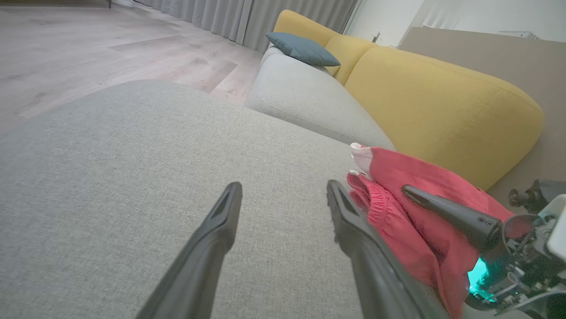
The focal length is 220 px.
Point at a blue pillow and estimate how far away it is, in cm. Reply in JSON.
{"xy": [297, 47], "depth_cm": 159.7}
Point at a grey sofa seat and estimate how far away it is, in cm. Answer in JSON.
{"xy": [297, 94], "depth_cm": 74.7}
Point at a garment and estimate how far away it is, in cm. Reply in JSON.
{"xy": [421, 248], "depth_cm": 20.2}
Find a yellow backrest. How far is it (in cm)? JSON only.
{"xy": [458, 118], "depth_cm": 64.7}
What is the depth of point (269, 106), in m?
0.654
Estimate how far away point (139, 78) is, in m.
1.200
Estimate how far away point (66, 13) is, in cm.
159.9
